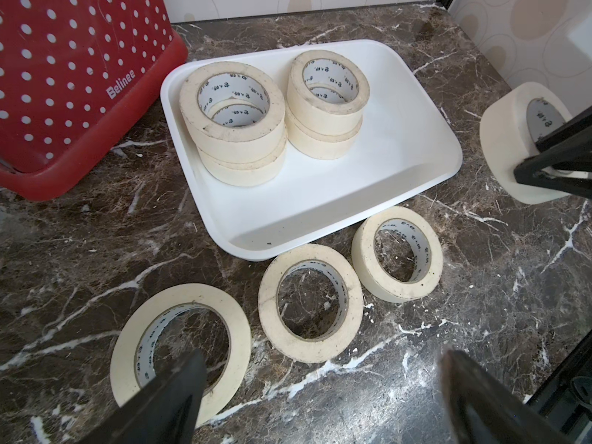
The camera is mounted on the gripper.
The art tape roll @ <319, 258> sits 191 mm from the gripper's fingertips.
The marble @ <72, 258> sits 316 mm from the gripper's fingertips.
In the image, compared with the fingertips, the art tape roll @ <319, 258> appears higher.
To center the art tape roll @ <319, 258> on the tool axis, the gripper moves 4 mm to the left and 76 mm down.
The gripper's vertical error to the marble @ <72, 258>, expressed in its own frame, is 64 mm down.
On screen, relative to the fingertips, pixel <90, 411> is lower.
